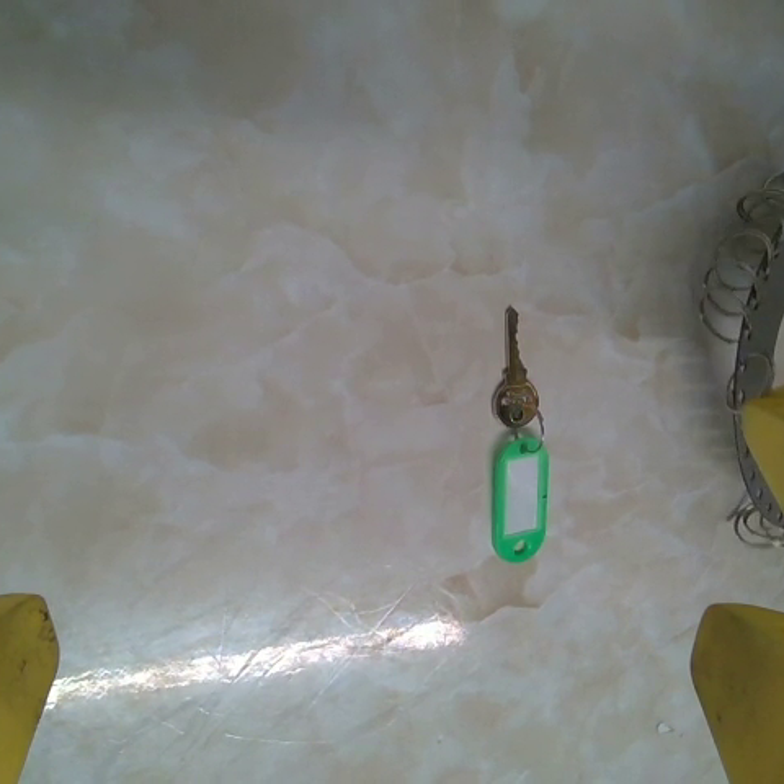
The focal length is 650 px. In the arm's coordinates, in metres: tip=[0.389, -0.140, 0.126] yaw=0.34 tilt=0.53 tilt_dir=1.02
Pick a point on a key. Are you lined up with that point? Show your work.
Key: at (516, 400)
Where the gripper would land: (220, 466)
Error right in the picture ≈ 0.105 m
Error up in the picture ≈ 0.015 m
Picture right, in the arm's axes = (cos(yaw), sin(yaw)) = (cos(0.34), sin(0.34)) = (0.943, 0.333)
Picture up, in the arm's axes = (-sin(yaw), cos(yaw)) = (-0.333, 0.943)
Move = error right · picture right + error up · picture up = 0.105 · (0.943, 0.333) + 0.015 · (-0.333, 0.943) = (0.094, 0.049) m
Target = tip + move = (0.389, -0.140) + (0.094, 0.049) = (0.483, -0.091) m
Length of the move = √(0.094² + 0.049²) = 0.106 m
Lined up (within 0.02 m)? 0.106 ≥ 0.02, so no
